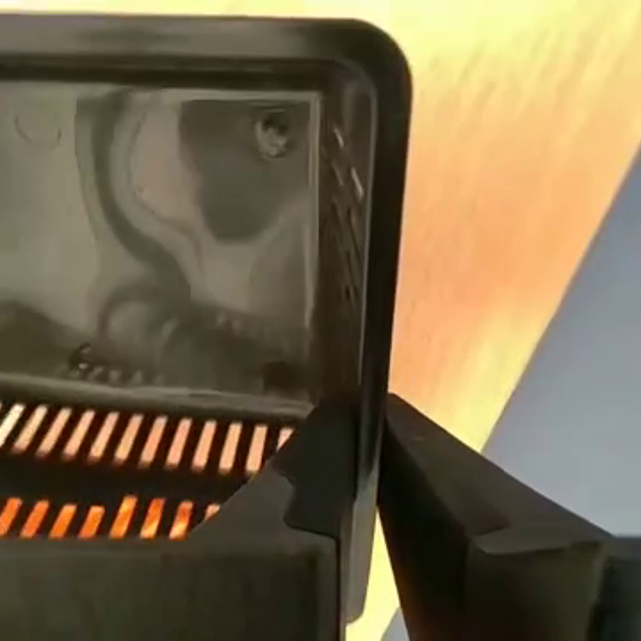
Relative to the gripper, how far over to the left or right is the black basket @ column 129, row 232?
left by 55 millimetres
Is the gripper going to be short of the black basket @ column 129, row 232 even after moving 19 millimetres in the direction it points? (Y/N)
Y
How far above or below the gripper's pointing line is the black basket @ column 129, row 232 in the wrist camera image?
up by 28 millimetres
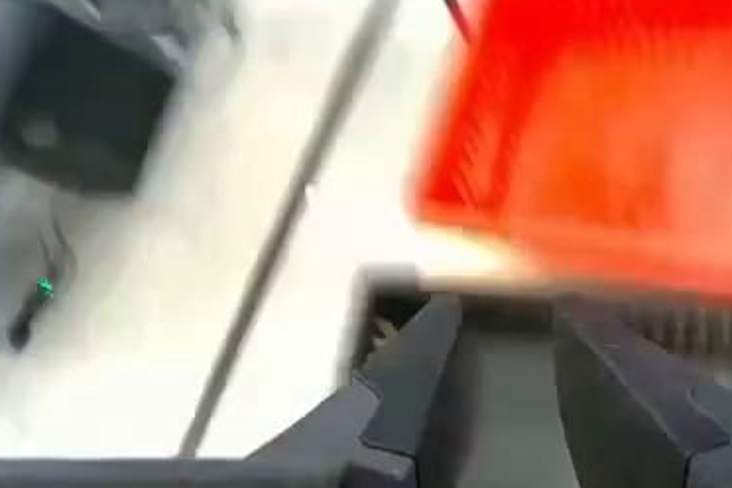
Relative to the gripper, how far over to the left or right is the black basket @ column 703, row 331?
right by 60 millimetres
Is the gripper going to be short of the black basket @ column 703, row 331 even after moving 100 millimetres in the direction it points? (Y/N)
N
How far above or below the gripper's pointing line is the pink-red basket @ column 685, row 107 in the wrist camera image?
up by 8 millimetres
